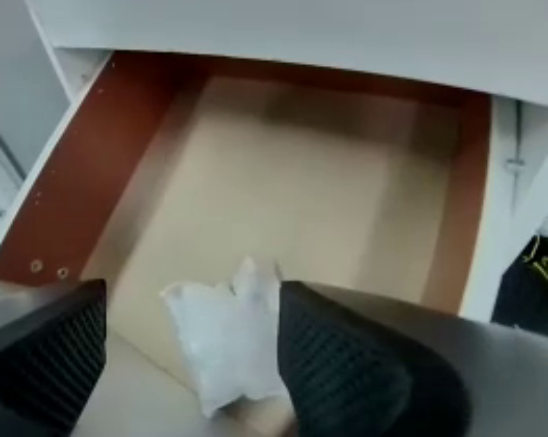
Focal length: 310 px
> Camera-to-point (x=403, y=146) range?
It's roughly 25.5 cm from the lens.
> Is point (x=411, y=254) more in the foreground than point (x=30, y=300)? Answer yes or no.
no
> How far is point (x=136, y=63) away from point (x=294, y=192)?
18.4 cm or so.
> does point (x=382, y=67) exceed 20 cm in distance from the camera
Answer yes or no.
no
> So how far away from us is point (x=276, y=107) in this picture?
Looks like 28.1 cm.
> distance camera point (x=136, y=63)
Depth: 24.3 cm.
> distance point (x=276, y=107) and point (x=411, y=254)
My estimate is 16.7 cm.
